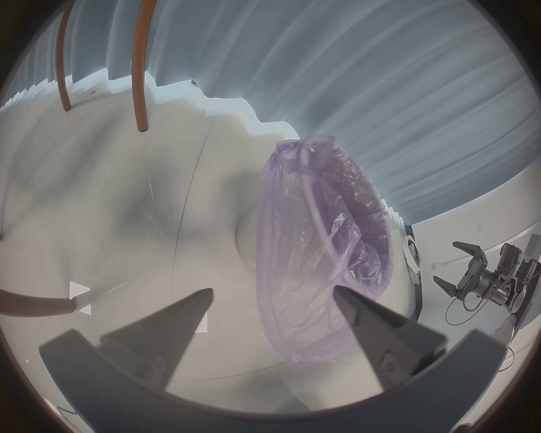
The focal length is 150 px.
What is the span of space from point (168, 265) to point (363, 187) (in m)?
0.39

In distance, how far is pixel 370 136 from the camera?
1.628 ft

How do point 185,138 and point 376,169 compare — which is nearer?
point 185,138

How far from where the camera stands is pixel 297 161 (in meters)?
0.13

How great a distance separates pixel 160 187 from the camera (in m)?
0.26

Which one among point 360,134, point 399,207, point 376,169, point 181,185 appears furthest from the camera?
point 399,207

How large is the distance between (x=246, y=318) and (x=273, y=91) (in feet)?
2.05

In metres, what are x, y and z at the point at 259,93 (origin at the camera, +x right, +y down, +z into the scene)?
(-0.038, -0.423, 0.410)

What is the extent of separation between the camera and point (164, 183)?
0.881 ft

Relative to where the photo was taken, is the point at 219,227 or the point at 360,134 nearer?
the point at 219,227

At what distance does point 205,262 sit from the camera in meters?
0.27

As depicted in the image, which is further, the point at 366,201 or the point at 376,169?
the point at 376,169

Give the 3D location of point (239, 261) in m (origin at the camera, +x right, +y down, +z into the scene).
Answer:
(-0.068, 0.099, 0.311)

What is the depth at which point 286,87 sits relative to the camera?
1.135ft

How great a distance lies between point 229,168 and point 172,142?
16.4 centimetres

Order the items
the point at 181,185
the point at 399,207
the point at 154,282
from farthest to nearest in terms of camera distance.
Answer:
the point at 399,207 > the point at 181,185 > the point at 154,282

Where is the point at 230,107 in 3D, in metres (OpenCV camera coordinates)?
(-0.146, -0.400, 0.453)

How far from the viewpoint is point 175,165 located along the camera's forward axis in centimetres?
29.3

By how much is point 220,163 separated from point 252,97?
0.30 m

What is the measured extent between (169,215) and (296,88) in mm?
503

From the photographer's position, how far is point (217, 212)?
318 mm

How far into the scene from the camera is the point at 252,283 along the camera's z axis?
30.9 cm

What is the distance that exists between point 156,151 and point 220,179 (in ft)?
0.57
